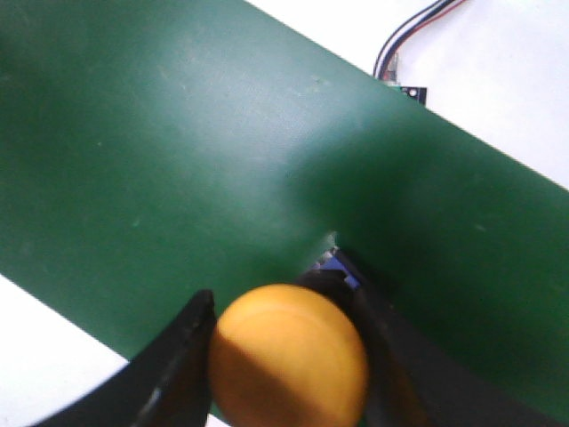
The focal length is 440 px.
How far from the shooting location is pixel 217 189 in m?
0.173

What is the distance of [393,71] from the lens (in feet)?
0.739

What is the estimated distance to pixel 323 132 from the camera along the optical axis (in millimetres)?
165

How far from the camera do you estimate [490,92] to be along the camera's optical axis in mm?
223

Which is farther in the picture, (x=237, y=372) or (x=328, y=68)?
(x=328, y=68)

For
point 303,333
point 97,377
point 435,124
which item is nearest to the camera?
point 303,333

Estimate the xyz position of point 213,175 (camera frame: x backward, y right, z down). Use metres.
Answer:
(-0.173, -0.027, -0.011)

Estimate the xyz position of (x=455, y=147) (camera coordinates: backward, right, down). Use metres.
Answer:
(-0.159, 0.063, -0.020)

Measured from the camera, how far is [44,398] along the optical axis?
272mm

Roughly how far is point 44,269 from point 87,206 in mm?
35

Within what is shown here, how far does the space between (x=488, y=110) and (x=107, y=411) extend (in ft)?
0.722

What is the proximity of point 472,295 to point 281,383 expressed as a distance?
0.102 m

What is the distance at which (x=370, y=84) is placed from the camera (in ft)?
0.528

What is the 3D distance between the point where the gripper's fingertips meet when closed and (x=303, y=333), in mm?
26

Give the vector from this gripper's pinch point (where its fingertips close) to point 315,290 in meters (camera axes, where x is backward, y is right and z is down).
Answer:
(-0.008, 0.006, -0.007)

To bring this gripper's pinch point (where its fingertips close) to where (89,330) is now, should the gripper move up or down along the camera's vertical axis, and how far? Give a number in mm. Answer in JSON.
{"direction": "down", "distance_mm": 22}

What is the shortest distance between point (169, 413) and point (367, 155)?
0.118 metres

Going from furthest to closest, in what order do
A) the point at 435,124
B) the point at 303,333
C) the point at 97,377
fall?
the point at 97,377 → the point at 435,124 → the point at 303,333

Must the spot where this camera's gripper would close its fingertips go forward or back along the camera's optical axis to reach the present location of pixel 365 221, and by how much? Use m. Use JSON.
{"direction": "forward", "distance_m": 0.049}

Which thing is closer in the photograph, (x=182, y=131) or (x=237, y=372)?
(x=237, y=372)

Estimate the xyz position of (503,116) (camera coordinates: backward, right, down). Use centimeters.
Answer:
(-22.3, 11.2, -4.4)

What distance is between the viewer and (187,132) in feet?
0.567

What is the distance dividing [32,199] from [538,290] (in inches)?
7.95

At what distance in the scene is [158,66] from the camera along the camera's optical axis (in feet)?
0.565

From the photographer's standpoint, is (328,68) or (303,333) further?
(328,68)

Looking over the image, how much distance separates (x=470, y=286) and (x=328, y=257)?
0.054m

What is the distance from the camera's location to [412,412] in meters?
0.069
